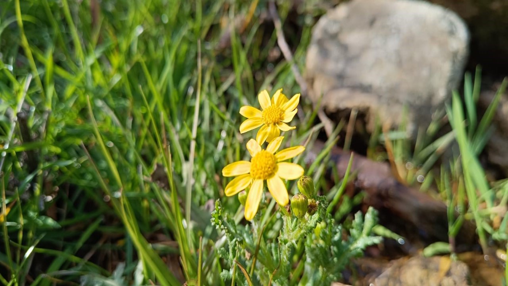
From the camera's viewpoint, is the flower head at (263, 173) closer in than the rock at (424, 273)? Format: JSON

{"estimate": true}

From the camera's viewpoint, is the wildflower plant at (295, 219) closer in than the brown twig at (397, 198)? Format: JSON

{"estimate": true}

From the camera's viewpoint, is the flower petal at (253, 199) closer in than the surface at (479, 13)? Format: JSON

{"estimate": true}

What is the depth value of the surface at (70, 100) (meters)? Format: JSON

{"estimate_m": 0.268}

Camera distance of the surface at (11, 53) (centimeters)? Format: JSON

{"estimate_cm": 28.9}

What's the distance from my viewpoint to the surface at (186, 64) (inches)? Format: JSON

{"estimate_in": 11.9}

